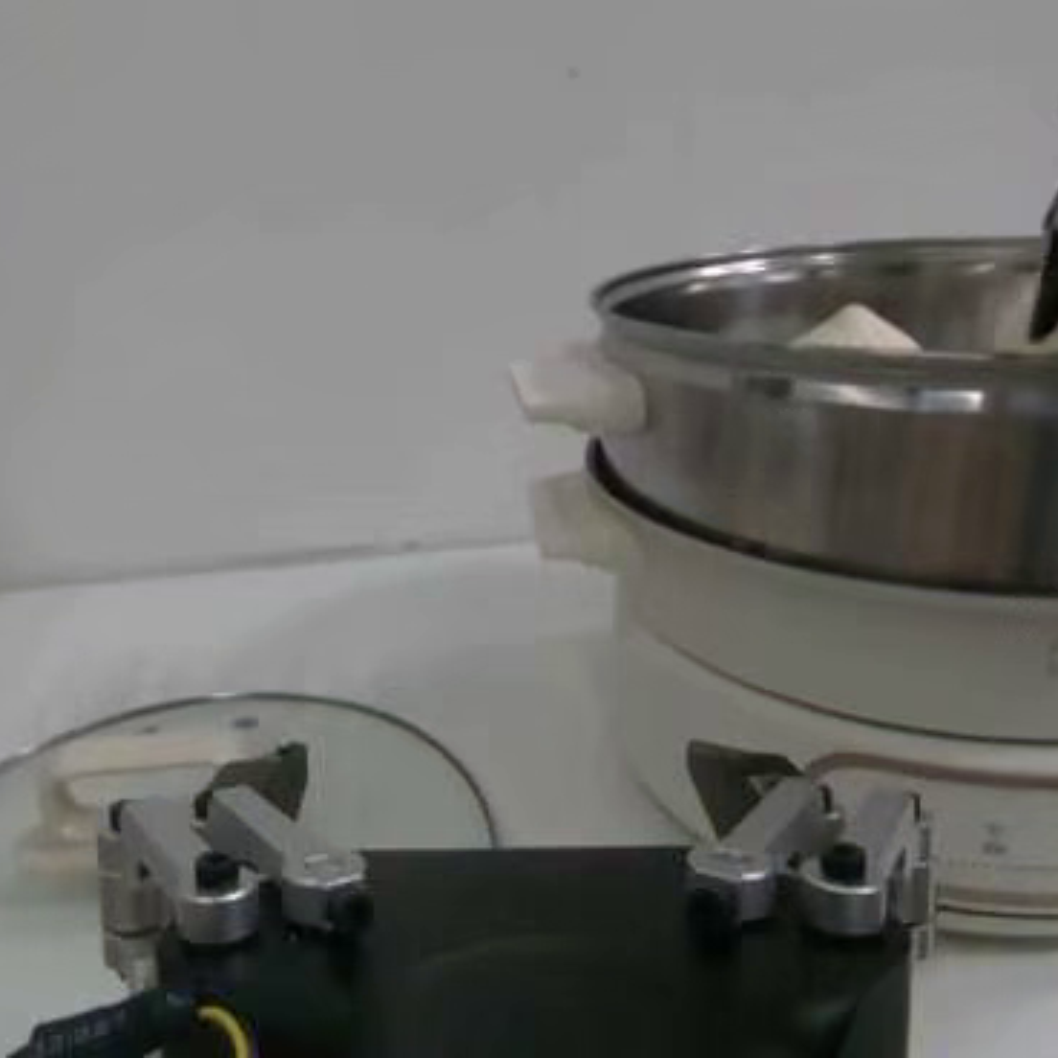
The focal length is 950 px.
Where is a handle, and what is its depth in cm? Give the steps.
Location: (573, 392)
Edge pixels: (516, 389), (642, 389)
Span in pixels = 642 − 516 = 126 px
Actual span ≈ 5.1 cm
Distance = focal length × actual span / span in pixels = 950 × 5.1 / 126 = 38.5 cm
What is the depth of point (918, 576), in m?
0.290
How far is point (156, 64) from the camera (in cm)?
58.9
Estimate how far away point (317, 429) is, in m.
0.683
